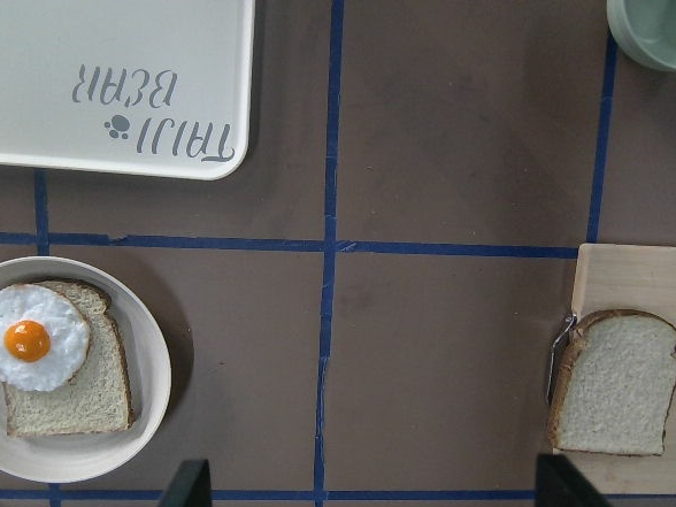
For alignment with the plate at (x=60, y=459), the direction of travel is left.
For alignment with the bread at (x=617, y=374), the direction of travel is right.
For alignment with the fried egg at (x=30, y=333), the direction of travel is left.
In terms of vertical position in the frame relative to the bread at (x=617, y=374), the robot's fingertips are further down.
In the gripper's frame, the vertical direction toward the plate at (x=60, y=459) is down.
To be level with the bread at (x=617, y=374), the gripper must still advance 31.0 cm.
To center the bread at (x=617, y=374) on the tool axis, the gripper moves 24.4 cm right and 5.9 cm down.
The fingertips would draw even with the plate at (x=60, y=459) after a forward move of 30.3 cm.
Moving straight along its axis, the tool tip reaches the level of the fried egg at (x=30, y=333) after 27.2 cm.
